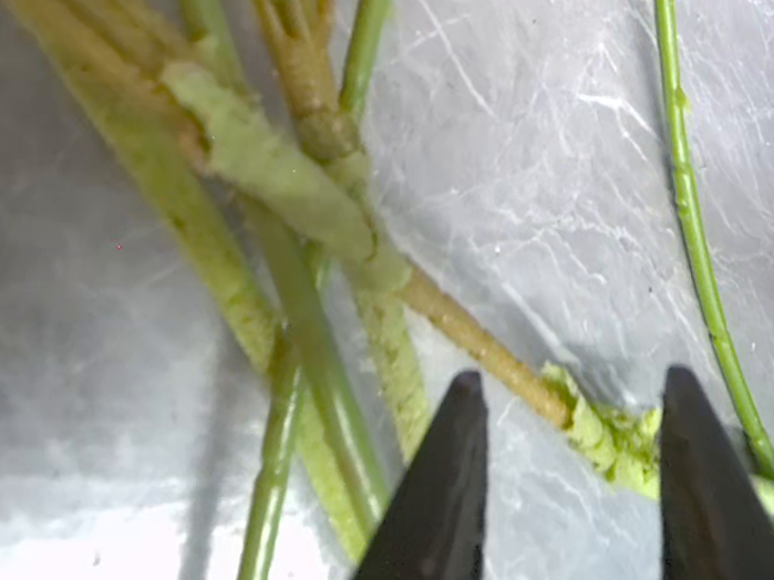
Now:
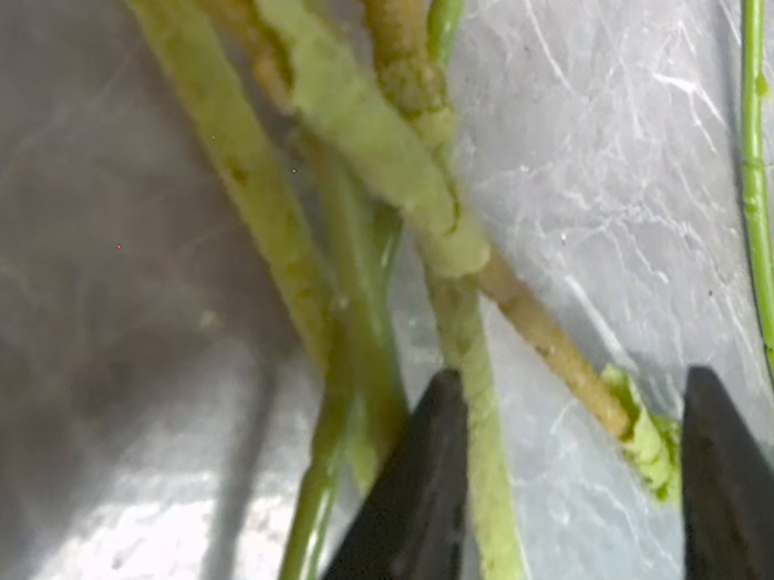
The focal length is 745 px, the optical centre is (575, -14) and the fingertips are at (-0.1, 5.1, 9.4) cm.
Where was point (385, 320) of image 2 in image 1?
[327, 336]
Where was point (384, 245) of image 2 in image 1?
[318, 271]
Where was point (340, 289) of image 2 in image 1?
[282, 312]
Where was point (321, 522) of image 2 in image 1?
[274, 515]
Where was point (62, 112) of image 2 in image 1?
[22, 180]
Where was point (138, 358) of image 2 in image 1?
[103, 383]
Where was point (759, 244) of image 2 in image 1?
[694, 241]
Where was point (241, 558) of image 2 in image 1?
[212, 551]
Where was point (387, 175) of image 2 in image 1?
[305, 216]
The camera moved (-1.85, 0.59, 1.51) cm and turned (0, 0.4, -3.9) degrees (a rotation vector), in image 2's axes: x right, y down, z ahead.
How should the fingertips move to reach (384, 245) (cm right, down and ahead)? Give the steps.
In image 1: (318, 271)
Lens distortion: small
With the camera's turn undone = (318, 271) rotated by (0, -0.4, 3.9) degrees = (293, 253)
Shift in x = 293 - 384 = -91 px
Pixels from centre = 293 - 575 = -282 px
Depth = (focal length * move right - pixels from centre * move ahead) / shift = (745 * (-1.85) - (-282) * 1.51) / (-91) = (-1378.25 - (-425.82)) / (-91) = -952.43 / (-91) = 10.5 cm
Right of the camera ≈ -2.7 cm
Down from the camera ≈ 3.4 cm
Offset = (right, down, depth) - fingertips = (-2.7, 3.4, 10.5) - (-0.1, 5.1, 9.4) = (-2.6, -1.7, 1.1) cm
Is that point where the fingertips would close? no
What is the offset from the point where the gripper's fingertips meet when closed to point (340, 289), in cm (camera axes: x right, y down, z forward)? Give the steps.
In image 1: (282, 312)
Lens distortion: small
With the camera's turn undone = (282, 312) rotated by (0, -0.4, 3.9) degrees = (254, 292)
Shift in x = 254 - 340 = -86 px
Pixels from centre = 254 - 575 = -321 px
Depth = (focal length * move right - pixels from centre * move ahead) / shift = (745 * (-1.85) - (-321) * 1.51) / (-86) = (-1378.25 - (-484.71)) / (-86) = -893.54 / (-86) = 10.4 cm
Right of the camera ≈ -3.3 cm
Down from the camera ≈ 4.0 cm
Offset = (right, down, depth) - fingertips = (-3.3, 4.0, 10.4) - (-0.1, 5.1, 9.4) = (-3.2, -1.1, 1.0) cm
Is that point where the fingertips would close? maybe
